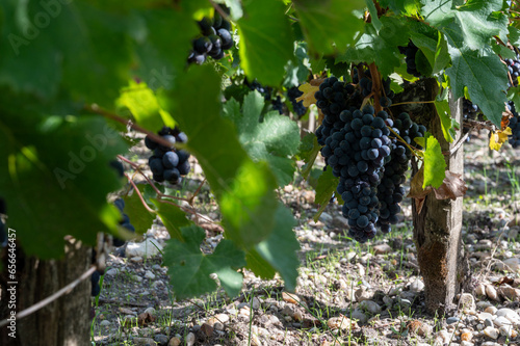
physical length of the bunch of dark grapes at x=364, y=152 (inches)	9.1
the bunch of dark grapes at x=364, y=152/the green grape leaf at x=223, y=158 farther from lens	bunch of dark grapes
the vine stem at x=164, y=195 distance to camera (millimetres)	805
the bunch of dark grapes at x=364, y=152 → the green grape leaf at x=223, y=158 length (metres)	0.462
